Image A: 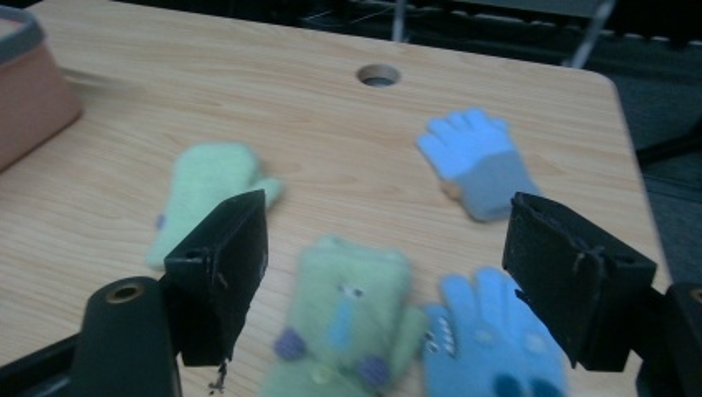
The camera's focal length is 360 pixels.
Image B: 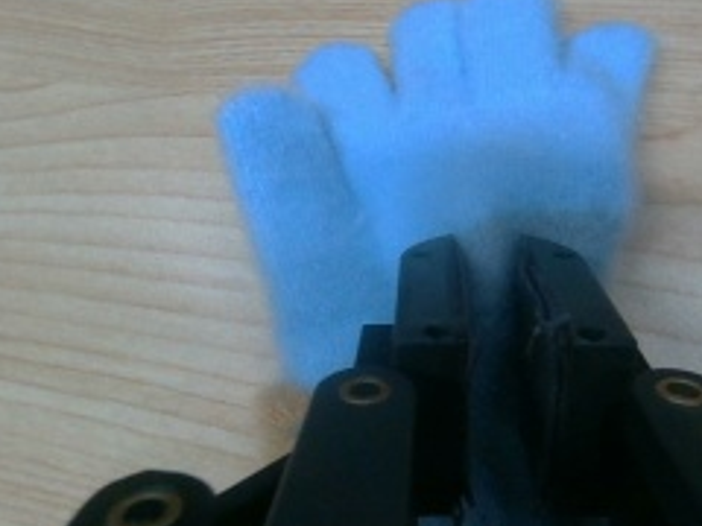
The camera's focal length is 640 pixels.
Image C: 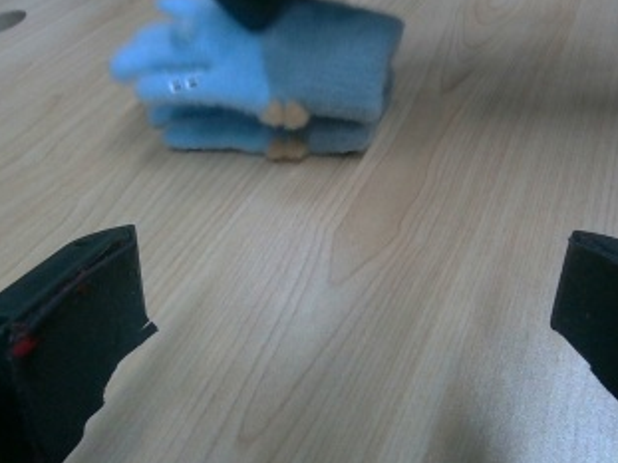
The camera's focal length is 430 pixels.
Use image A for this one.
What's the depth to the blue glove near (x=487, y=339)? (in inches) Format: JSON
{"result_in": 7.9}
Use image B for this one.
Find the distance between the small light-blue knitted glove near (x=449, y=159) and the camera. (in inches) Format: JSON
{"result_in": 4.6}
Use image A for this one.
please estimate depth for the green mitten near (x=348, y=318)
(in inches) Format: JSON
{"result_in": 7.7}
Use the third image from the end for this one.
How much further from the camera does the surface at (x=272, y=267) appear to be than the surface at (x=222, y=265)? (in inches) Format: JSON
{"result_in": 6.9}
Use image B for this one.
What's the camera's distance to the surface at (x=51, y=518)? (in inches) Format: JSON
{"result_in": 4.8}
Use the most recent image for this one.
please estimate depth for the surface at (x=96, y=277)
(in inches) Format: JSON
{"result_in": 2.9}
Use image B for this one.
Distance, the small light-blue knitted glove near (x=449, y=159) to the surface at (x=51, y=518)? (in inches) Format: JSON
{"result_in": 3.8}
